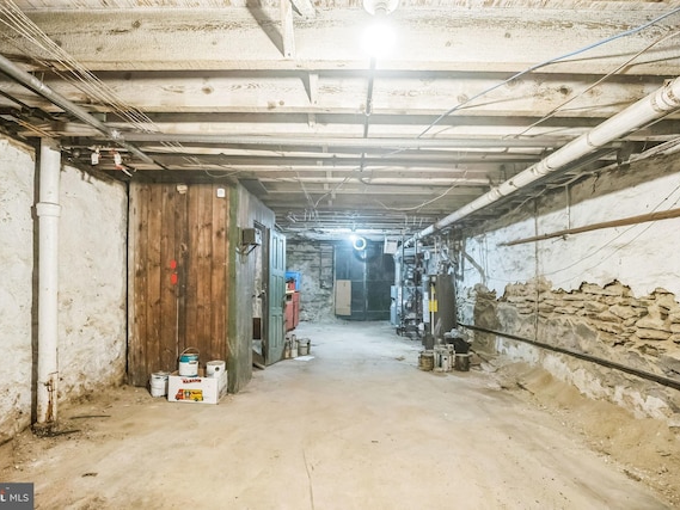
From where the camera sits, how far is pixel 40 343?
2.64m

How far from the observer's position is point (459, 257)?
285 inches

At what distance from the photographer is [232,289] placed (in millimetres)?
3792

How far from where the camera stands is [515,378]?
14.6ft

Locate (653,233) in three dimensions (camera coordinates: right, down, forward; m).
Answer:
(2.47, -0.17, 2.81)

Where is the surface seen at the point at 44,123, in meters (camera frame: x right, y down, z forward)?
(-2.13, -0.95, 2.48)

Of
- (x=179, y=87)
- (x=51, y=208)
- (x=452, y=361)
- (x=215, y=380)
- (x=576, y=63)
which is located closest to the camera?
(x=576, y=63)

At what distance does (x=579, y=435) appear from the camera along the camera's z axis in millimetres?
2924

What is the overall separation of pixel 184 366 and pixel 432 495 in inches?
101

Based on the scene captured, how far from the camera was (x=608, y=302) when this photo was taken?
10.6 ft

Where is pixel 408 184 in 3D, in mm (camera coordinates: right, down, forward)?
(826, -858, 4275)

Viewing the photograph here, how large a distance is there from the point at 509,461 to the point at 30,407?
11.8 feet

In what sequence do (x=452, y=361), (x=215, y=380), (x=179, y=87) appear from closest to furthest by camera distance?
(x=179, y=87)
(x=215, y=380)
(x=452, y=361)

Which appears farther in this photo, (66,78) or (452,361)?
(452,361)

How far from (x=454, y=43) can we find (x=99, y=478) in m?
3.21

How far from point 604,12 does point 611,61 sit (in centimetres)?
24

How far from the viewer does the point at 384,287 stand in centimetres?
1094

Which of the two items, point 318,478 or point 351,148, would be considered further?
point 351,148

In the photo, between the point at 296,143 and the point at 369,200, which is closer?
the point at 296,143

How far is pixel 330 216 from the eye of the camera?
264 inches

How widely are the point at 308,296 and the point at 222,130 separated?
27.5 ft

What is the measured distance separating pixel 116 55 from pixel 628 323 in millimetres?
4138

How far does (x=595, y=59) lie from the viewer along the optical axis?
1.86m
